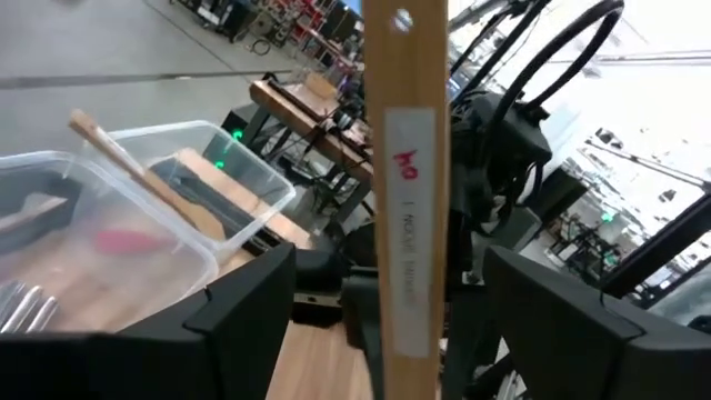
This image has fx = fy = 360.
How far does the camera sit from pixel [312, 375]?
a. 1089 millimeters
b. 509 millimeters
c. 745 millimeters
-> b. 509 millimeters
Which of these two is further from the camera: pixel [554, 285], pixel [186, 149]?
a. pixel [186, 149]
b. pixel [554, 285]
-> a. pixel [186, 149]
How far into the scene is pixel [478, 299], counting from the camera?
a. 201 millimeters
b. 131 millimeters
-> a. 201 millimeters
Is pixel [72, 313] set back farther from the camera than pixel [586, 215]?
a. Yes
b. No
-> b. No
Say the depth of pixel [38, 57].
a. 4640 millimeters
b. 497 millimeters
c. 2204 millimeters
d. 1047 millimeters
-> c. 2204 millimeters
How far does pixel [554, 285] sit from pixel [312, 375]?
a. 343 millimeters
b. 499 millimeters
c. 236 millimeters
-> b. 499 millimeters
